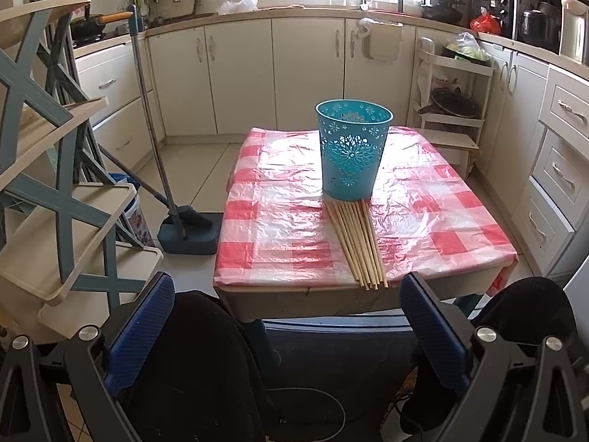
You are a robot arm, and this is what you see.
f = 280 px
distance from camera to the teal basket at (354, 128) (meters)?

Around 0.44 meters

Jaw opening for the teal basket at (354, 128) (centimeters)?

Around 11 centimeters

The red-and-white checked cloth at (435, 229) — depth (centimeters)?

Around 45 centimeters

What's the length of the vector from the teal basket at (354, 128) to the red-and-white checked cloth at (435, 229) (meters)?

Around 0.23 meters

